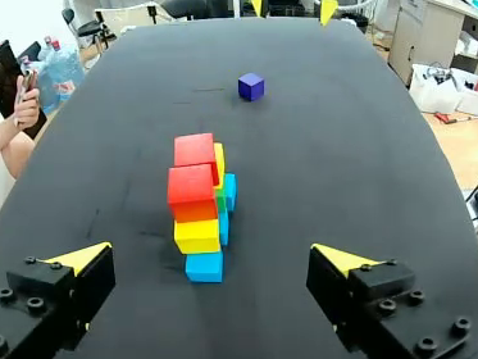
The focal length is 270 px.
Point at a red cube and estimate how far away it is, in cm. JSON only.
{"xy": [190, 198], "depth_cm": 17.6}
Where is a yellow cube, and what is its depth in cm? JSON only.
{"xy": [199, 236], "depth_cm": 18.5}
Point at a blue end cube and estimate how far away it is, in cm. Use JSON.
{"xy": [204, 268], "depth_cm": 22.3}
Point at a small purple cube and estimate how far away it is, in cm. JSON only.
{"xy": [250, 85], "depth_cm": 40.6}
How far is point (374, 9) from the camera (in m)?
2.04
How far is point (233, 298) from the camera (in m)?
0.23
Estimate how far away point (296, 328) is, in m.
0.20
